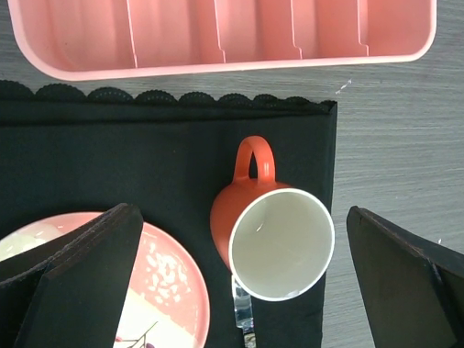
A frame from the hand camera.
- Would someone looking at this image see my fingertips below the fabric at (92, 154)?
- Yes.
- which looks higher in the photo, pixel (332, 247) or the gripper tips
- The gripper tips are higher in the photo.
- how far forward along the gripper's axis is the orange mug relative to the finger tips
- Around 0.089 metres forward.
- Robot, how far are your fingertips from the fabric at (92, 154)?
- Around 0.198 metres to the fabric at (92, 154).
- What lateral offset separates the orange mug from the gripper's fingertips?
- 0.023 metres to the right or so.
